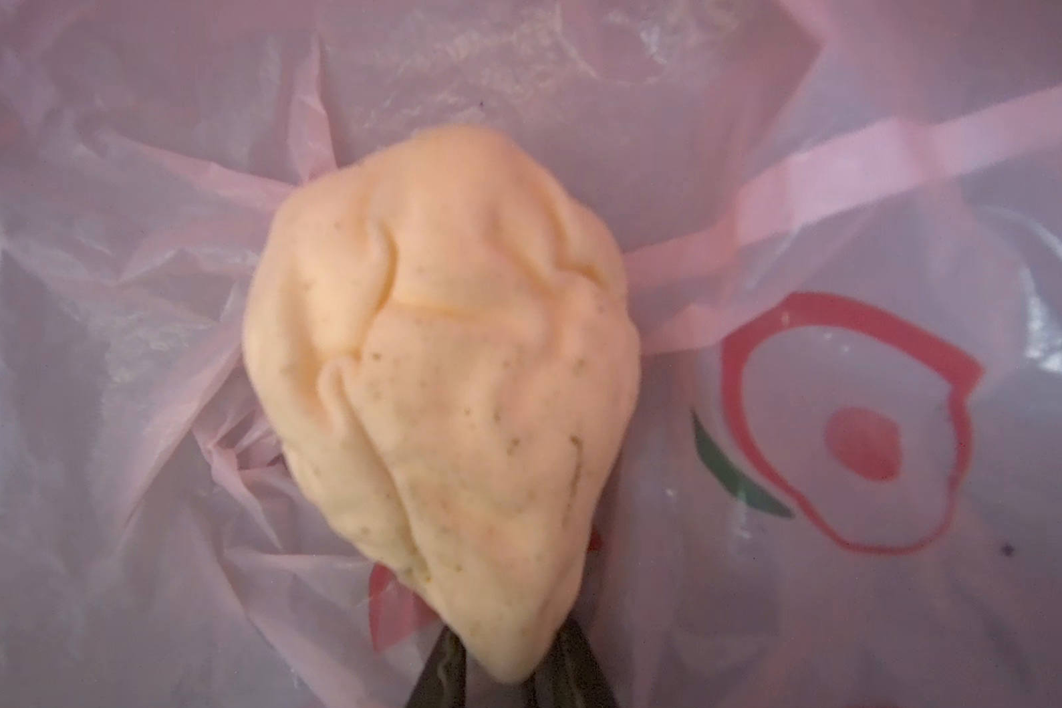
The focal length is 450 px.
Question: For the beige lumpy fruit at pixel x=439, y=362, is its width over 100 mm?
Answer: no

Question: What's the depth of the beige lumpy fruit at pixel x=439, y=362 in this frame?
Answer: 6.8 cm

